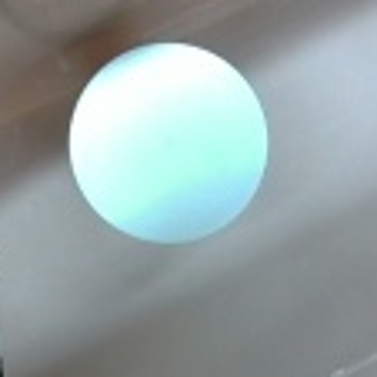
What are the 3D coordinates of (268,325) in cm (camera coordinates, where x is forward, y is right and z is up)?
(20.7, 2.3, -4.0)

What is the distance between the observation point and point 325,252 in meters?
0.209

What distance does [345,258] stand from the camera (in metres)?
0.210

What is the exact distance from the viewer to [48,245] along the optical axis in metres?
0.198

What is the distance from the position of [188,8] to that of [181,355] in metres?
0.097

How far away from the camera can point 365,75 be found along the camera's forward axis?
21.0 centimetres

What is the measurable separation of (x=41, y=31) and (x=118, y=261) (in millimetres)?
65

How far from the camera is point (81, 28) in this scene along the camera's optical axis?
7.75 inches

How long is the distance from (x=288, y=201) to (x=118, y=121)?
3.00 inches

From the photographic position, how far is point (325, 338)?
20.9cm

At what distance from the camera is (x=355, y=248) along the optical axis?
210 millimetres

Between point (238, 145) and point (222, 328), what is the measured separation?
7.4 cm

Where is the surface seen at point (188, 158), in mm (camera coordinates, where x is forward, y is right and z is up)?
(148, 0, 6)

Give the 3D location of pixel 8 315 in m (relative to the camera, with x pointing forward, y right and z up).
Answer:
(0.197, -0.049, -0.035)

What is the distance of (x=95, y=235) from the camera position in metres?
0.200

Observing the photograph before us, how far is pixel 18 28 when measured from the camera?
0.187 meters
